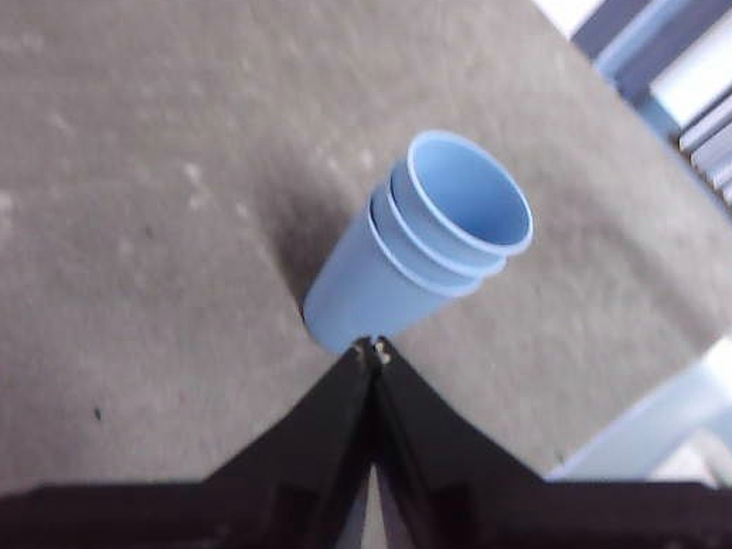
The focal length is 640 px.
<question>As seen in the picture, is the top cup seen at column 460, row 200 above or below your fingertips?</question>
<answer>Above</answer>
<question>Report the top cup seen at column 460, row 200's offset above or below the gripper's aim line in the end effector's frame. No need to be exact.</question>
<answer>Down by 49 millimetres</answer>
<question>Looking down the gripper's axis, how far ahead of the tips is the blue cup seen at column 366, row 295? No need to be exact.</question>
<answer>219 millimetres</answer>
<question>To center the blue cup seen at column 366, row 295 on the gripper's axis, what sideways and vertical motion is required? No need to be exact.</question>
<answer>Left by 3 millimetres, down by 94 millimetres</answer>
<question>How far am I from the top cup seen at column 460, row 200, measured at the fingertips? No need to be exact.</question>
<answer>268 millimetres</answer>
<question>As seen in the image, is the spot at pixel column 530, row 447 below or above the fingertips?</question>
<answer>Below</answer>
